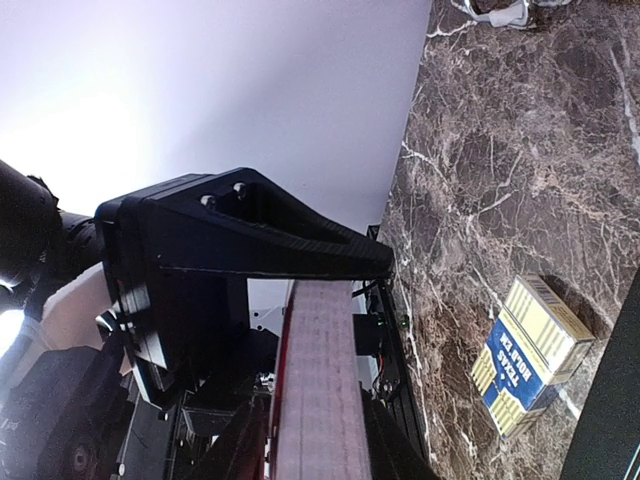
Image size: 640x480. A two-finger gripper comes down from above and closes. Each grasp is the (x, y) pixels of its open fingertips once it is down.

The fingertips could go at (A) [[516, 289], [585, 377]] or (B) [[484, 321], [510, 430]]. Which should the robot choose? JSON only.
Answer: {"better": "A", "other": "finger_hits_object"}

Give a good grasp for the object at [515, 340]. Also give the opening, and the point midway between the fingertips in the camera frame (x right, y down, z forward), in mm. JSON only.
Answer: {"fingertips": [[523, 271], [581, 383]], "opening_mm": 88, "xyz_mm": [147, 50, 169]}

